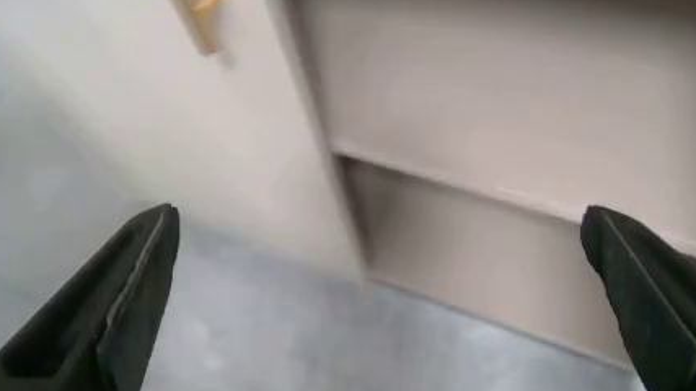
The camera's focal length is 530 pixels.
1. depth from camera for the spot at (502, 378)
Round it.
77 cm.
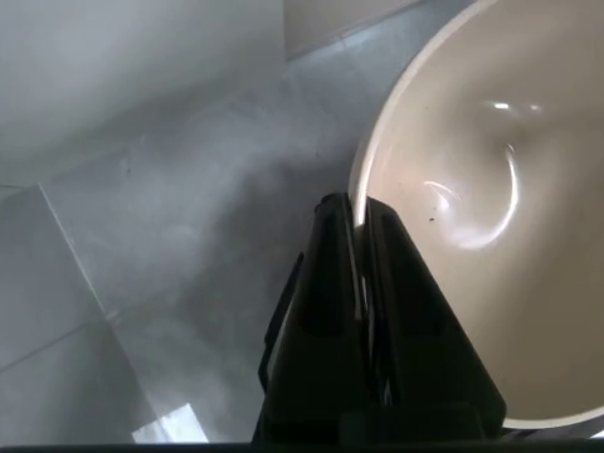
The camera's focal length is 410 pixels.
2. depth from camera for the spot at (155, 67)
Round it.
42 cm.
